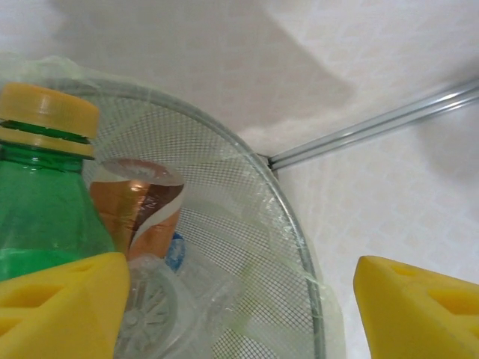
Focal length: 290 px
Q1. A list sorted from nearest to farthest from the camera puts the brown-labelled bottle @ column 138, row 209 before the green bottle @ column 46, row 217. Is that order correct or wrong?
A. wrong
B. correct
A1. A

Q2. Sweeping upward from the bottom border of the picture, would the yellow cap @ column 49, row 112 be reached after the green bottle @ column 46, row 217?
A. yes
B. no
A2. A

Q3. Suppose a laser rangefinder on the camera measures both. Which reflection returns sooner, the brown-labelled bottle @ column 138, row 209 or the yellow cap @ column 49, row 112?
A. the yellow cap
B. the brown-labelled bottle
A3. A

